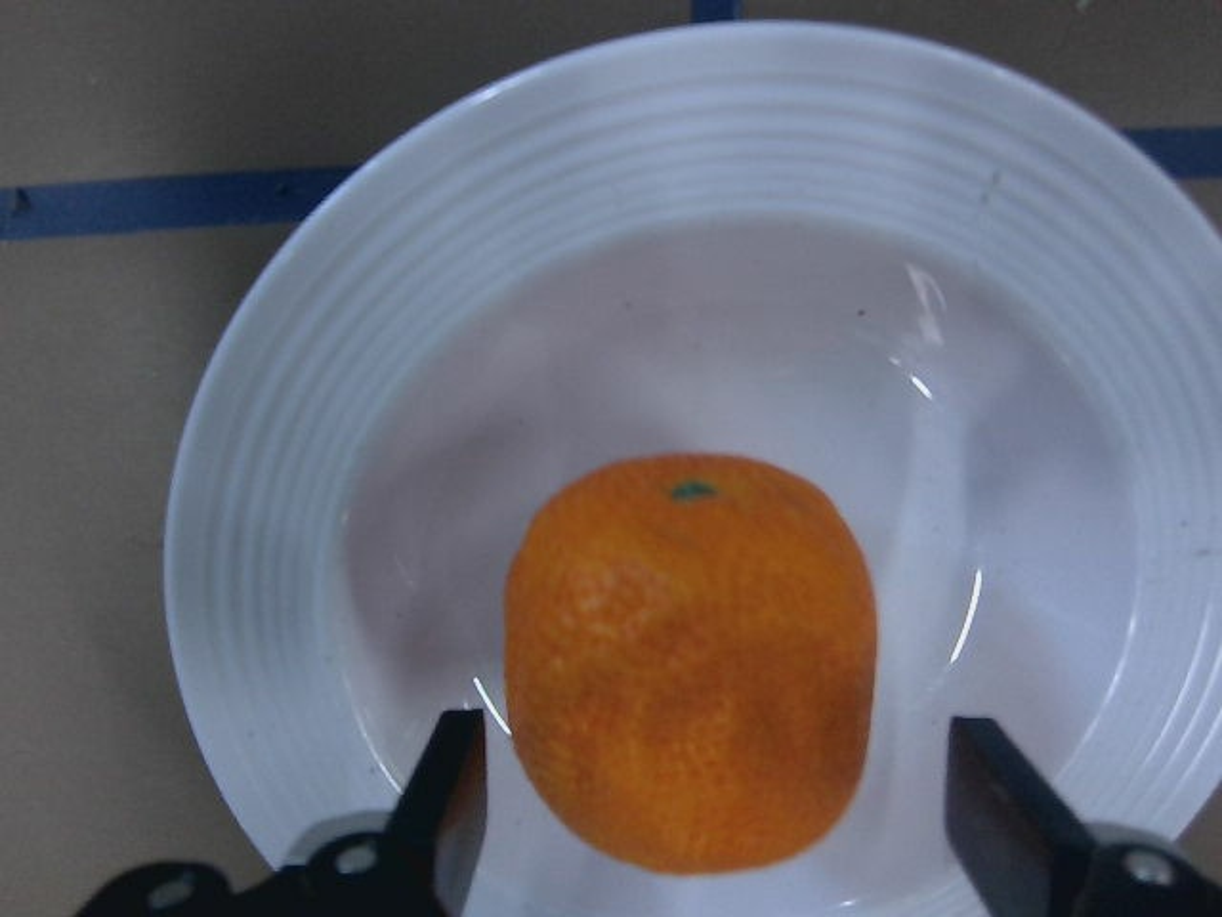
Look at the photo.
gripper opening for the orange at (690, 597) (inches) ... 2.7
